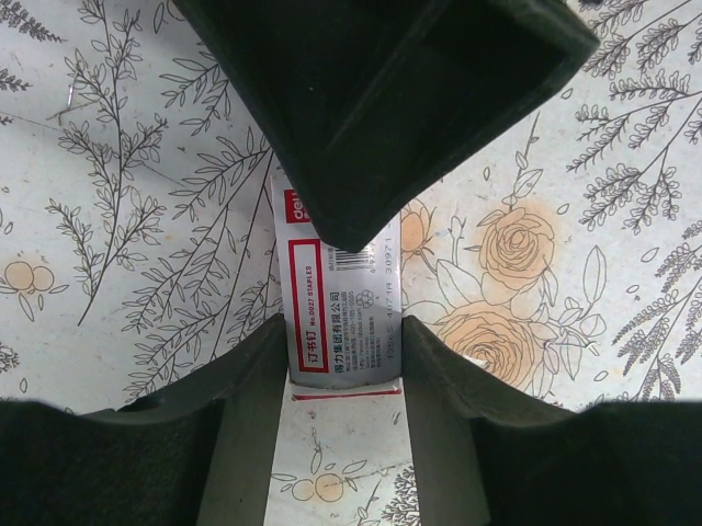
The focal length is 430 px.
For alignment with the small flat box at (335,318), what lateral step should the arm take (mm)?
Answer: Left: 2 millimetres
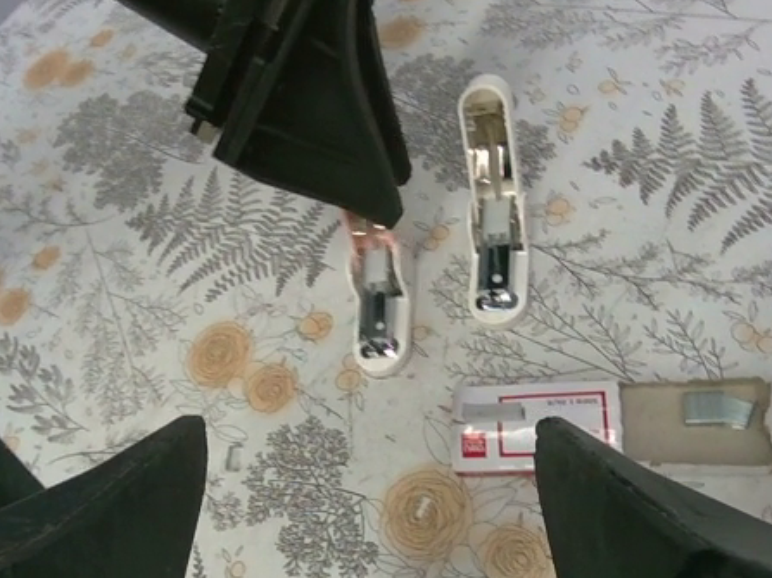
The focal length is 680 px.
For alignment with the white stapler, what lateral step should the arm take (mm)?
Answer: Right: 57 millimetres
